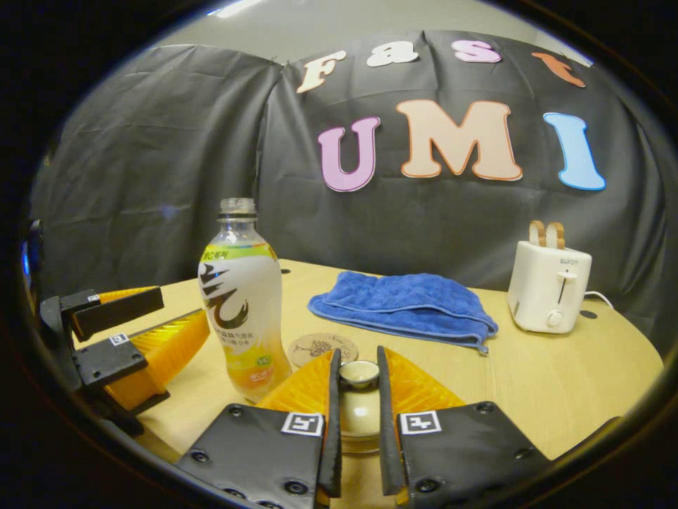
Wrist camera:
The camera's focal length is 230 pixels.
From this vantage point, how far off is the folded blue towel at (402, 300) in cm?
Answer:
About 38.0 cm
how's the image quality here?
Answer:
A bit soft, with fisheye distortion and dark corners
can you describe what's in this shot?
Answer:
A fisheye view over a light wood table with a drink bottle, a blue towel and a white toaster, with black and orange gripper fingers in front and a black backdrop with colored letters behind.
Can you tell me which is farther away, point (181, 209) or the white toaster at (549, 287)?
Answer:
Point (181, 209)
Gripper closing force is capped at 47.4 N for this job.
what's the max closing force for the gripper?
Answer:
47.4 N
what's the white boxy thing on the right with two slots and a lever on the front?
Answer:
It's a small white toaster with two slices sticking out of the top.
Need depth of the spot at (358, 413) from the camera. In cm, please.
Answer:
About 8.7 cm
